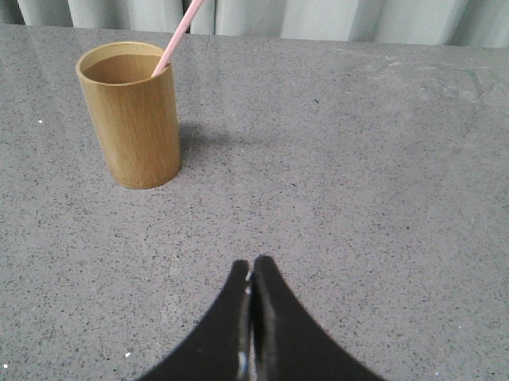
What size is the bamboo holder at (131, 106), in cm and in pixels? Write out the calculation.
Physical size ≈ 14.6 cm
Edges: (115, 42), (160, 184)
Size in pixels = √((160 - 115)² + (184 - 42)²) = 149 px
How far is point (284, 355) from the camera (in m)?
0.067
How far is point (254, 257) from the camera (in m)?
0.365
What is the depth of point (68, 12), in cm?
69.0
